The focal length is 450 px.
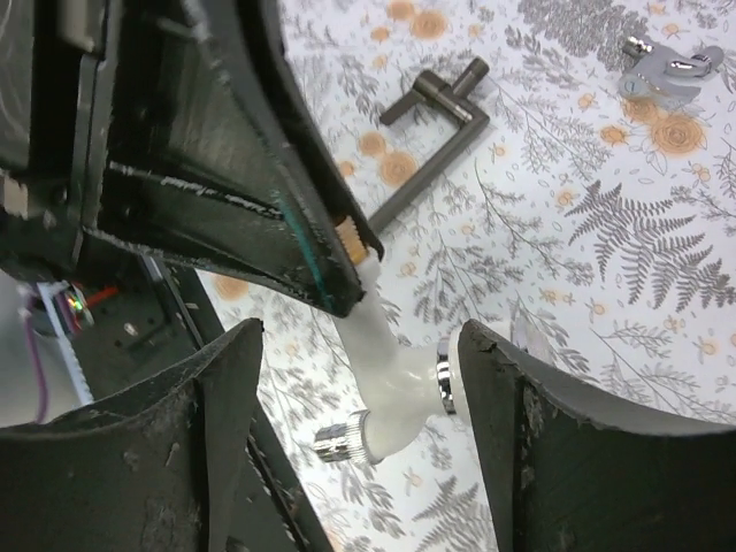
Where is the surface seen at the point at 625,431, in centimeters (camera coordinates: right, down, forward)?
(3.4, 2.0, 5.9)

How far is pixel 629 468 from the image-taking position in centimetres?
5.6

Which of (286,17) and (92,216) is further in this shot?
(286,17)

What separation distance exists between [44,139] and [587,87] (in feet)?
1.568

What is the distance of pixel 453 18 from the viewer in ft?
1.636

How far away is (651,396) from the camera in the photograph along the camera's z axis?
36.5cm

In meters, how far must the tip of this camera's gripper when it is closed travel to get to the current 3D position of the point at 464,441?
0.273

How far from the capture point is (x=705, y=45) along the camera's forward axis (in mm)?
441

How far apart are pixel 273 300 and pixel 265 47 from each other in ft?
1.062

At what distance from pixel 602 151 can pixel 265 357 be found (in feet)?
1.239

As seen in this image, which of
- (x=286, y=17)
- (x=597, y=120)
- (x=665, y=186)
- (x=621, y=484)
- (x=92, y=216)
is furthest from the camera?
(x=286, y=17)

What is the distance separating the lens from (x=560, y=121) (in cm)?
44.4

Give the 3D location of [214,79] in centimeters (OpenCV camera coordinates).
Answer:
(-3.9, -5.1, 11.6)

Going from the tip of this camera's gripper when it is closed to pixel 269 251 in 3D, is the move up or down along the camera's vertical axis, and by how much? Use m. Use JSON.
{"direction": "up", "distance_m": 0.026}

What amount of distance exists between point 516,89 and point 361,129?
0.165 meters

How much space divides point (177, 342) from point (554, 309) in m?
0.358

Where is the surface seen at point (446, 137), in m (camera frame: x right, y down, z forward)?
(0.082, -0.143, 0.460)

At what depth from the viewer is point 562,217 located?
417 millimetres

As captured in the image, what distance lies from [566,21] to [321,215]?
0.482 m

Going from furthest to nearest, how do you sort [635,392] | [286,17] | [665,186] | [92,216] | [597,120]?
[286,17] > [597,120] > [665,186] > [635,392] > [92,216]

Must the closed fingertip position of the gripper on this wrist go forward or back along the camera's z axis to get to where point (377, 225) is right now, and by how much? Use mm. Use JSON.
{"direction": "forward", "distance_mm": 275}

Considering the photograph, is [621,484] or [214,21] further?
[214,21]

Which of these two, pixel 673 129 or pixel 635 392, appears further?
pixel 673 129

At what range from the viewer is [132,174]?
0.402ft

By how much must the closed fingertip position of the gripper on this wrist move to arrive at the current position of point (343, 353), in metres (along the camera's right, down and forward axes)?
(-0.019, 0.053, 0.268)

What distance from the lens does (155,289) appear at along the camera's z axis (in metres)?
0.463

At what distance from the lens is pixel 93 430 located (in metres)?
0.064
